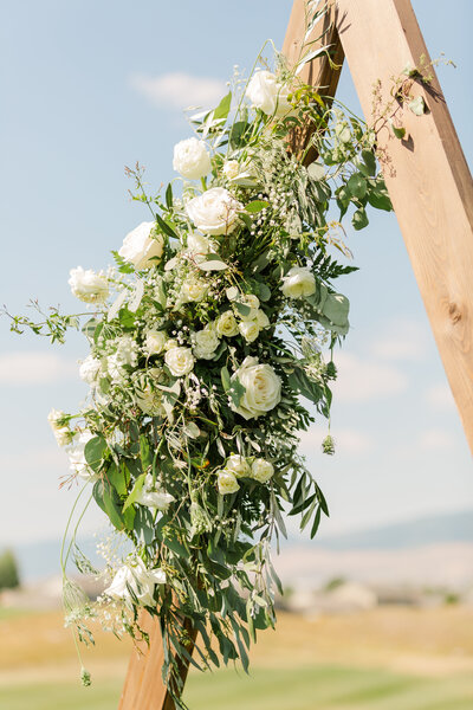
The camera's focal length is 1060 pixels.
> How long is it, the floral arrangement @ (215,365)?
[A] 0.6 m
[B] 0.9 m
[C] 0.4 m
B
> I want to know how far the green leaf @ (109,502) is from the white rose @ (136,582).
[A] 0.1 m
[B] 0.2 m
A
> I'm wondering whether the floral arrangement @ (215,365) is less wide than 0.3 m.
[A] No
[B] Yes
A
> Planning a pinch grasp: is the white rose @ (136,582) narrower than the 0.19 m finger gap?
[A] No
[B] Yes
B
